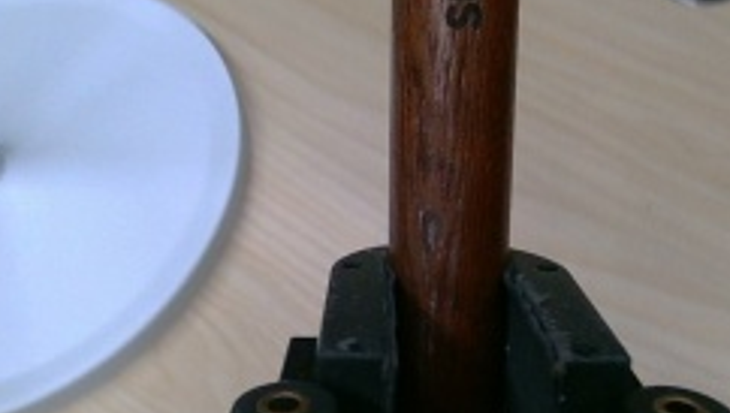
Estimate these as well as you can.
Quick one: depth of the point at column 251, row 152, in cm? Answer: 26.8 cm
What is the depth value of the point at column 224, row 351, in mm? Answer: 227 mm
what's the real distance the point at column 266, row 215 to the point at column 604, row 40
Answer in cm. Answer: 15.8 cm
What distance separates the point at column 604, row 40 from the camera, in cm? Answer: 27.8 cm
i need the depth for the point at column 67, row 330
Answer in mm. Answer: 227 mm
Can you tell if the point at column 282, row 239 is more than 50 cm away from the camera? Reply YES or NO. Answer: NO
